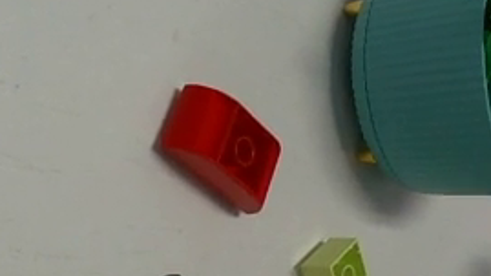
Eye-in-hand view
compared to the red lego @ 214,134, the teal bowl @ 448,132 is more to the right in this shot.
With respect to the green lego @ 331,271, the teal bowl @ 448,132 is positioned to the right in the frame.
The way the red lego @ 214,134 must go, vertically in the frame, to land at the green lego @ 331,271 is down.
